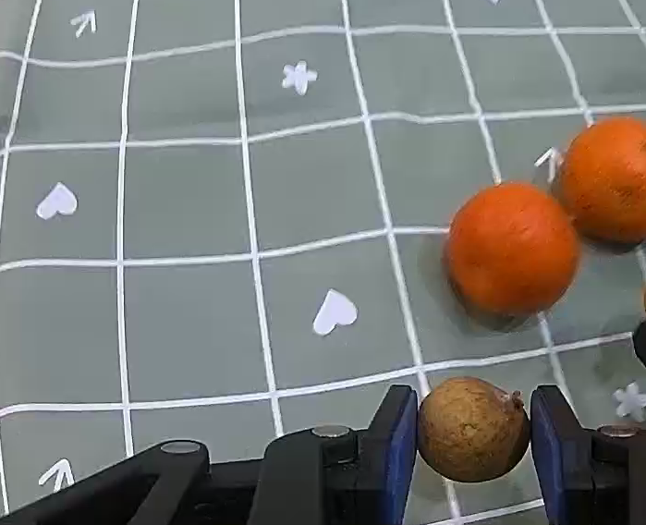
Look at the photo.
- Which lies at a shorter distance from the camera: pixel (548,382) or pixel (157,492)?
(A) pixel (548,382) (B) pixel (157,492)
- B
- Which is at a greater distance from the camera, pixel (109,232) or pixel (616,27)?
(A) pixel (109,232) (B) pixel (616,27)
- B
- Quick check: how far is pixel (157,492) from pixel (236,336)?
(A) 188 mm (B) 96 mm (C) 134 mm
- C
